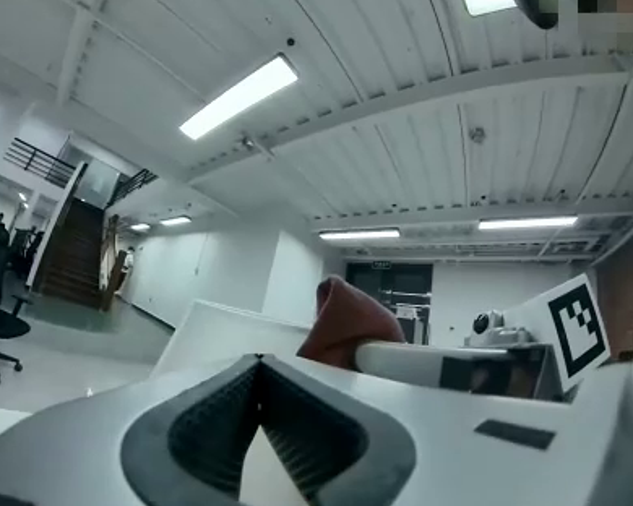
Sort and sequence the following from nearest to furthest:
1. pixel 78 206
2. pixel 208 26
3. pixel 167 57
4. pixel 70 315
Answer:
pixel 208 26 < pixel 167 57 < pixel 70 315 < pixel 78 206

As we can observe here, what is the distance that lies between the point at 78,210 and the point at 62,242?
1.102 metres

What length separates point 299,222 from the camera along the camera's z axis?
3.886 meters

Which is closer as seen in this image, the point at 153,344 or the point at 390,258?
the point at 153,344

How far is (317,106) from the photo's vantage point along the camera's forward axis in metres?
1.916

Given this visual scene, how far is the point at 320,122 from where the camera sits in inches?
78.67

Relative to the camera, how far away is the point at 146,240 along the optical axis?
5215mm

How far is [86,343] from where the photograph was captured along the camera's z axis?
81.03 inches

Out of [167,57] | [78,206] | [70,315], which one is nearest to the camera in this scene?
[167,57]

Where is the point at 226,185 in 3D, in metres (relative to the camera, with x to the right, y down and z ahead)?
(-1.296, -1.000, 3.334)

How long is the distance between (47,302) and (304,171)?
4.262m

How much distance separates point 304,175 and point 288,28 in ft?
5.898

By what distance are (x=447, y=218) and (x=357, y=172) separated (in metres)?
1.319

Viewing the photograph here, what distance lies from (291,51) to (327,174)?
1553 mm

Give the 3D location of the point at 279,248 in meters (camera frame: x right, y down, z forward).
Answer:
(-0.514, -0.056, 3.474)

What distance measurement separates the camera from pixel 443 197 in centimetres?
290.4

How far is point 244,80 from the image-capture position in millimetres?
1277

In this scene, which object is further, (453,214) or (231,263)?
(231,263)

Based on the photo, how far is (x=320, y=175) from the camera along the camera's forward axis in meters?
2.932

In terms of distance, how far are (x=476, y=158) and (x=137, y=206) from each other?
5644 millimetres

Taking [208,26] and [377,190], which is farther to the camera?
[377,190]

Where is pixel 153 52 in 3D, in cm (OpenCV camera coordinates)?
(-122.9, -166.1, 132.7)

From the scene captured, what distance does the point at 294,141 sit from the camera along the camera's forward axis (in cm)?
212.6
